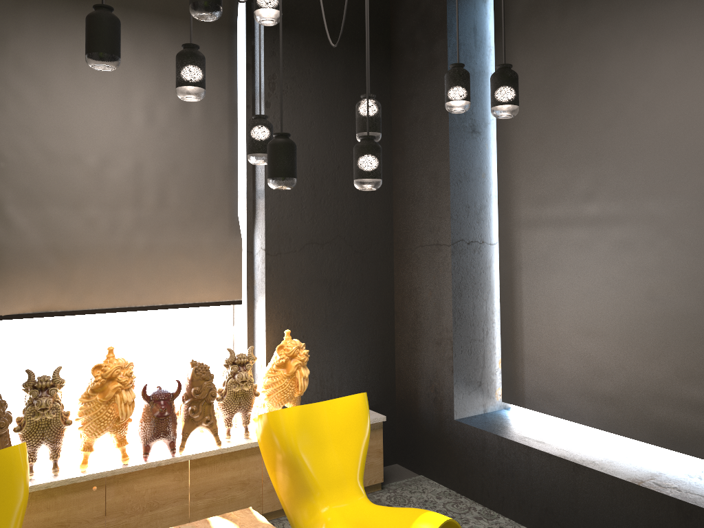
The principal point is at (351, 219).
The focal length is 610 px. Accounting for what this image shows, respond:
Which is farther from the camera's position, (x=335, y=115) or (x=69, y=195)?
(x=335, y=115)

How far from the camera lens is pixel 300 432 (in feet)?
10.2

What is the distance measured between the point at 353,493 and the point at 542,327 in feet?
5.70

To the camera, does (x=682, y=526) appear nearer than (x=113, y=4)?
Yes

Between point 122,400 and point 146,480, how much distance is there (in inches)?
20.4

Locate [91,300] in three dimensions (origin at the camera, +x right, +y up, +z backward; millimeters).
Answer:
(-1647, -510, -3838)

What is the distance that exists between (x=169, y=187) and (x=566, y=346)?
283cm

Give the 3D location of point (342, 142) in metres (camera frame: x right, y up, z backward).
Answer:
(-0.07, 0.59, -4.62)

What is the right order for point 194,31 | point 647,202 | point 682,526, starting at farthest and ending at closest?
1. point 194,31
2. point 647,202
3. point 682,526

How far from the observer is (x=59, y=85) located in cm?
379

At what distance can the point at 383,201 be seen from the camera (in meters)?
4.80

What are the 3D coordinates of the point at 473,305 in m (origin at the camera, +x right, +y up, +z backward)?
(0.87, -0.61, -4.35)

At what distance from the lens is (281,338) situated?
4286mm

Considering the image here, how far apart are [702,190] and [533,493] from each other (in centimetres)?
198

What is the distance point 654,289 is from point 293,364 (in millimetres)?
2157

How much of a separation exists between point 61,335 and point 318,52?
2662 millimetres

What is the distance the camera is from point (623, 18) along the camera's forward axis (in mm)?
3622

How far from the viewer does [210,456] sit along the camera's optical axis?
11.7ft

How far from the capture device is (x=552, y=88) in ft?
13.3

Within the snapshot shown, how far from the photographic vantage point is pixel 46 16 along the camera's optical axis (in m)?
3.76

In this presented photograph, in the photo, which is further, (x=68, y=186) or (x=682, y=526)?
(x=68, y=186)

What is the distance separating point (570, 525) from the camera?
3387 millimetres

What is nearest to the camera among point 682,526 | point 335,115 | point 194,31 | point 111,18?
point 111,18
